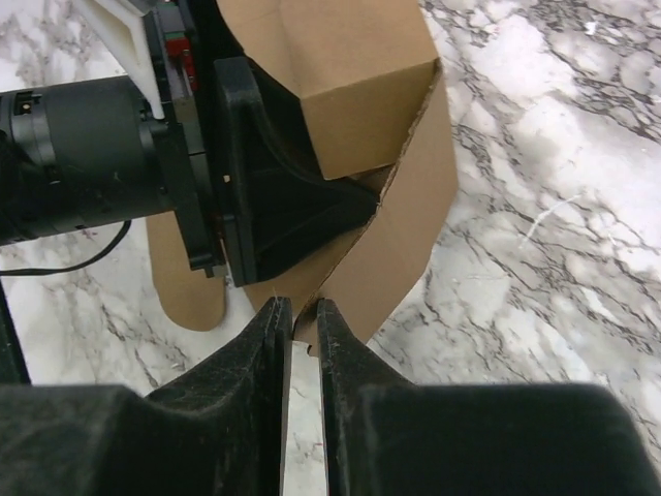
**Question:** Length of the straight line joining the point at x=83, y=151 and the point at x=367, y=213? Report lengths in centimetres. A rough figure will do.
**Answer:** 12

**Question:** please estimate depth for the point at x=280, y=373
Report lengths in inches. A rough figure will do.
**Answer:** 5

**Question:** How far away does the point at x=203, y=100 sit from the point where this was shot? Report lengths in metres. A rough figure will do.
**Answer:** 0.15

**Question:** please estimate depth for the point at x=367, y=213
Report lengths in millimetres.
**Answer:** 218

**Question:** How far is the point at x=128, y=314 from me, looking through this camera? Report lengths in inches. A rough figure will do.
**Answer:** 11

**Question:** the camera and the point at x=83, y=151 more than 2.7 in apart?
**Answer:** yes

